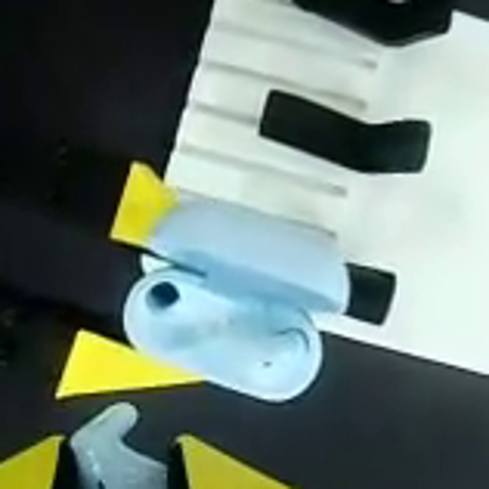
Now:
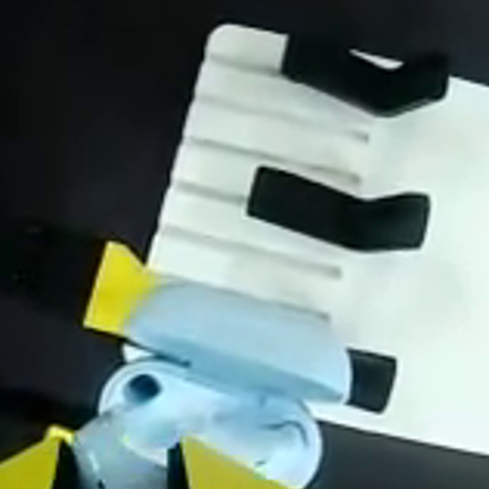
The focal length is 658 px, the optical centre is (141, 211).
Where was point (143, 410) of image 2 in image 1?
[164, 314]
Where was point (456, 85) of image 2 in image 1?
[460, 19]
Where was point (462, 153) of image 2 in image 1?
[465, 84]
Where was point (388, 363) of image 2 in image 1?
[387, 278]
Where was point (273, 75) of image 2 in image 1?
[286, 4]
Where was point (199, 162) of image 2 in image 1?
[215, 85]
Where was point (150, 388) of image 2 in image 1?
[169, 295]
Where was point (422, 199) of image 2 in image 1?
[423, 126]
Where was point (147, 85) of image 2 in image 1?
[165, 11]
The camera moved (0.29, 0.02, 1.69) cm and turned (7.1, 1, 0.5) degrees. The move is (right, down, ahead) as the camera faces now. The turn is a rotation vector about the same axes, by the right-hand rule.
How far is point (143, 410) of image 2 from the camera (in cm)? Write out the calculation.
Same point in image 1: (164, 314)
Lens distortion: too large to triangulate
Estimated depth ≈ 13.0 cm
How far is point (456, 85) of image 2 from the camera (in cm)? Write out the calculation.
Same point in image 1: (460, 19)
Lens distortion: too large to triangulate
Estimated depth ≈ 26.7 cm
